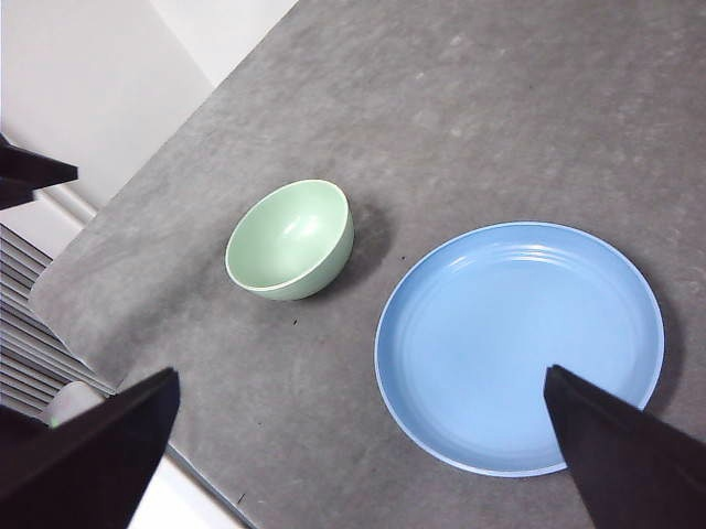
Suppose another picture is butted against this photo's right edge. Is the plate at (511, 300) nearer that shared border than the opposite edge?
yes

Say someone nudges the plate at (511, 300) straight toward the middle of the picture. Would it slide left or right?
left

